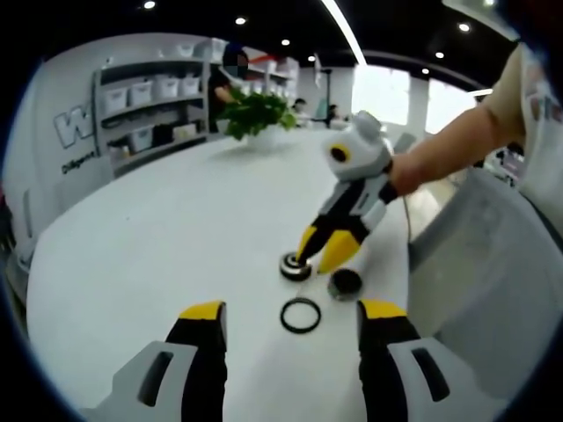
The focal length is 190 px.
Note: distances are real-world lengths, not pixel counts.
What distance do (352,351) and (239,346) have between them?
117 mm

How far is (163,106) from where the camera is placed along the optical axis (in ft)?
5.68

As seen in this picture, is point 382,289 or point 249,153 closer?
point 382,289

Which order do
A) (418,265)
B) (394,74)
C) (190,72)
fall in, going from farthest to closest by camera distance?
(394,74) > (190,72) > (418,265)

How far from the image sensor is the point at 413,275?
0.838ft

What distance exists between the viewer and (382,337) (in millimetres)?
63

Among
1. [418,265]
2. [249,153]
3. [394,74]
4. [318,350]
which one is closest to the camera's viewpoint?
[318,350]

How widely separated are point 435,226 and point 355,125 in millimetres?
216

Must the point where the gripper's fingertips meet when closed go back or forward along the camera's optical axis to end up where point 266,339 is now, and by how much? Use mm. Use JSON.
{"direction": "forward", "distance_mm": 49}

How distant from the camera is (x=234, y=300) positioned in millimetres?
205

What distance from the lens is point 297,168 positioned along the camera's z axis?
612mm

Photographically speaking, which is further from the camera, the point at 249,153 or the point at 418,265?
the point at 249,153

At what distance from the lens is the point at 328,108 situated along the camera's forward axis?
1799mm

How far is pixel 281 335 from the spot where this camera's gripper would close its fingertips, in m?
0.09

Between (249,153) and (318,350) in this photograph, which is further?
(249,153)

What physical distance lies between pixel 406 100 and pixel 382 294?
5302 millimetres

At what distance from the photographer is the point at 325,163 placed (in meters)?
0.66

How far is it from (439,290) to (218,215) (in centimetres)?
42.1

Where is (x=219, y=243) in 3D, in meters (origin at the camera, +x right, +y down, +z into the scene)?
(-0.113, 0.045, 0.295)

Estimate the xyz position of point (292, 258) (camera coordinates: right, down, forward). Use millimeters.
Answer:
(6, 56, 242)

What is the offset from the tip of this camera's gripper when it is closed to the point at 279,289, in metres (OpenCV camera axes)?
(-0.014, 0.034, 0.106)

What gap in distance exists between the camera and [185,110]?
2.12m

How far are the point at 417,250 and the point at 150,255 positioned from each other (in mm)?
470

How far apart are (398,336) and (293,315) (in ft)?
0.49

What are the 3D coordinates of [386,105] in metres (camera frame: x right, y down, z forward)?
(2.550, -2.839, 3.720)

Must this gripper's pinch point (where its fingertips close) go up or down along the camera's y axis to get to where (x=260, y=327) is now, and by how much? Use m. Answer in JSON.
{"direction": "down", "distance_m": 0.063}

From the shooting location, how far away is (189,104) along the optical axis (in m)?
2.12
